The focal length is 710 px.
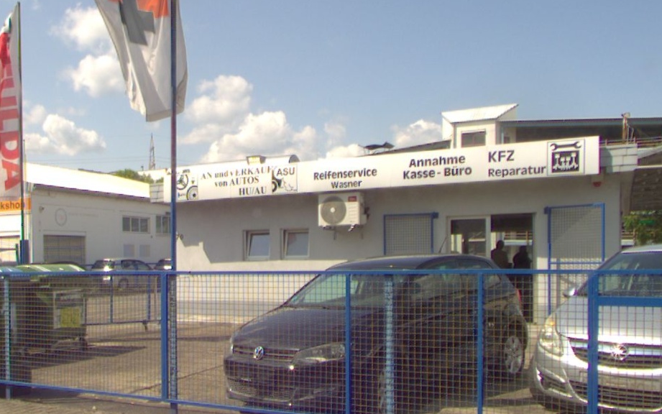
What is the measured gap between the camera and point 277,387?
226 inches

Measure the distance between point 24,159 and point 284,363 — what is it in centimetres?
885

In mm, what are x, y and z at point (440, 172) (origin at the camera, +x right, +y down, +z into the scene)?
(1996, -604, 14159)

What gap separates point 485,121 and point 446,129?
4.65 metres

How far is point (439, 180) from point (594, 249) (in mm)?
2941

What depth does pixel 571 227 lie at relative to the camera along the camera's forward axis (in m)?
14.0

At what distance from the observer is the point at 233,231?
649 inches

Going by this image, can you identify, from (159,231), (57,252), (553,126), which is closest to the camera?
(57,252)

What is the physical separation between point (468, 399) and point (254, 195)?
29.7 feet

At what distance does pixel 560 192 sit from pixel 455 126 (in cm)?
6623

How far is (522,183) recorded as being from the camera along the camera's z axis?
47.0 feet

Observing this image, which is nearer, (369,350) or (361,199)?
(369,350)

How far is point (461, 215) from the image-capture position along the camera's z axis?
14.7m

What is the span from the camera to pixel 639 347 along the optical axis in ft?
16.5

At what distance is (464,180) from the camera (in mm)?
14020

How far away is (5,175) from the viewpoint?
12.6 metres

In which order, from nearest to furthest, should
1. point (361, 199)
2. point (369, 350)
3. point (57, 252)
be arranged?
1. point (369, 350)
2. point (361, 199)
3. point (57, 252)

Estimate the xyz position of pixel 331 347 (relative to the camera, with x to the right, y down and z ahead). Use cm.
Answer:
(0, 113, 593)

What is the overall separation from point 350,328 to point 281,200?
35.2 feet

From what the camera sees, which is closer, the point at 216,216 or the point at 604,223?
the point at 604,223

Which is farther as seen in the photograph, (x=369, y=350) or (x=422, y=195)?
(x=422, y=195)

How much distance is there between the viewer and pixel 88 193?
1233 inches

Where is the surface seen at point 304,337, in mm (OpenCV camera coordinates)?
(-228, 1040, 5872)
